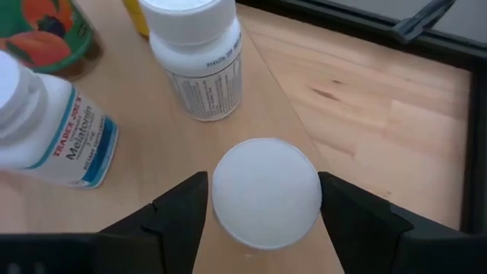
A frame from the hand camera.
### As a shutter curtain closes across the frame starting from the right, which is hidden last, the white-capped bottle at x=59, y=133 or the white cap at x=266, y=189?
the white-capped bottle

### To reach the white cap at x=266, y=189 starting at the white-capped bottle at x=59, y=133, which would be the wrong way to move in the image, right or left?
left

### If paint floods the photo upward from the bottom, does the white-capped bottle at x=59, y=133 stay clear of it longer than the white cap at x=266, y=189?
yes

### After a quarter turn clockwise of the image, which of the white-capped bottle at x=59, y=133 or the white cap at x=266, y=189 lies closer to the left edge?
the white cap

